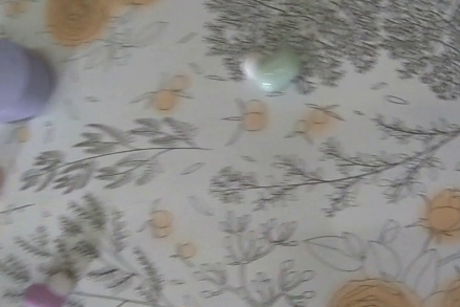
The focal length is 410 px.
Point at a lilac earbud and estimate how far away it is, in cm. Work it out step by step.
Pixel: (44, 299)
Edges: (35, 283), (64, 302)
Size in the image = sqrt((64 - 35)^2 + (302 - 283)^2) = 35 px
Physical size ≈ 1.8 cm
Depth = focal length * physical size / size in the image = 410 * 1.8 / 35 = 21.1 cm
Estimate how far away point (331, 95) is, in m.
0.185
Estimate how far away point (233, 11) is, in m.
0.201
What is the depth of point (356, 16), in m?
0.184
